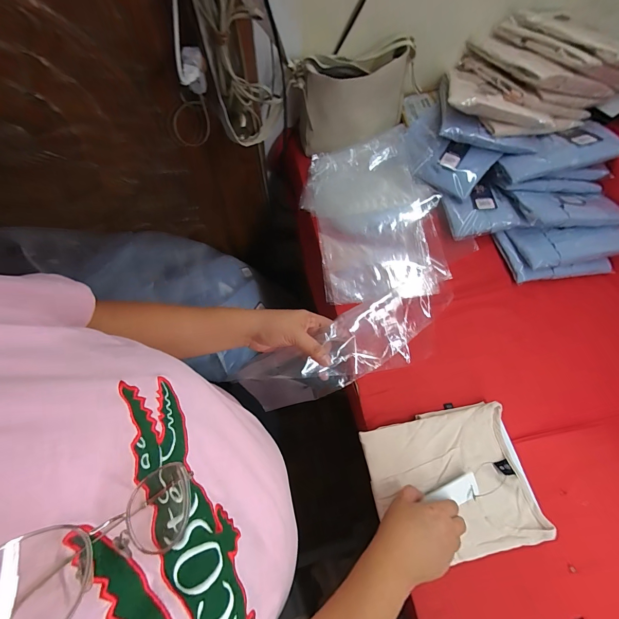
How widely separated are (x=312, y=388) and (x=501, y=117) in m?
0.692

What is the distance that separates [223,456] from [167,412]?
0.236ft

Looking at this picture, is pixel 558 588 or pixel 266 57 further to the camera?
pixel 266 57

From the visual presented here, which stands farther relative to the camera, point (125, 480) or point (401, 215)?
point (401, 215)

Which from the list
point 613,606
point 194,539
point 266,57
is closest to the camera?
point 194,539

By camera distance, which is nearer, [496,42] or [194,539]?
[194,539]

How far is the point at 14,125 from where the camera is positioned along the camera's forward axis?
58.3 centimetres

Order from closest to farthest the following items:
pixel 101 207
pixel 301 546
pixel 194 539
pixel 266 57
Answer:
pixel 194 539 < pixel 266 57 < pixel 101 207 < pixel 301 546

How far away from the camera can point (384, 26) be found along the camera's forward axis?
725 mm

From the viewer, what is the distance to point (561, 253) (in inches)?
25.60

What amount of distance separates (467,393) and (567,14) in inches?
36.85

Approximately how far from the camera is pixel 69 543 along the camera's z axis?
0.503 ft

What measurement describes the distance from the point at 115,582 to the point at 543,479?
0.643 m

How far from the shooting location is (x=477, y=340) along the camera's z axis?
627 mm

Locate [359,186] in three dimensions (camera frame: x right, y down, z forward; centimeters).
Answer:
(12.1, -30.0, 76.1)

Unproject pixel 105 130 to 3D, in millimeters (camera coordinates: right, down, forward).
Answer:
(-422, -369, 644)

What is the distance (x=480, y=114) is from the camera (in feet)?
2.184

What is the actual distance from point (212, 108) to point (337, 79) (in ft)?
0.884

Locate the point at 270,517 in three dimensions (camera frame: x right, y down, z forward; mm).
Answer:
(-39, 208, 312)

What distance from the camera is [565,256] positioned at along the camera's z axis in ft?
2.129

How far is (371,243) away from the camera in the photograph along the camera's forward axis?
0.725 metres

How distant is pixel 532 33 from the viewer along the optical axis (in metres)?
0.677

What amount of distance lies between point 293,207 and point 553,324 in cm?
76.9
